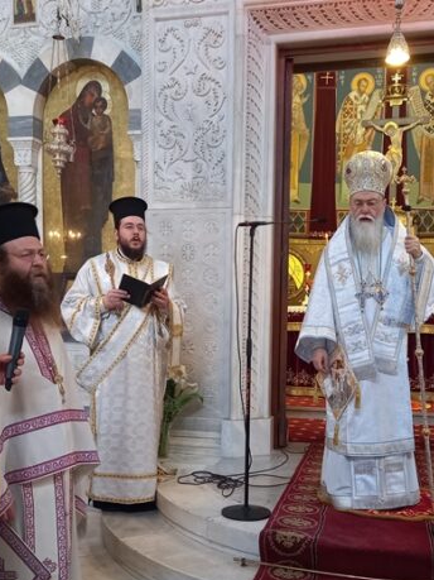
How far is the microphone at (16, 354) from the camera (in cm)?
202.5
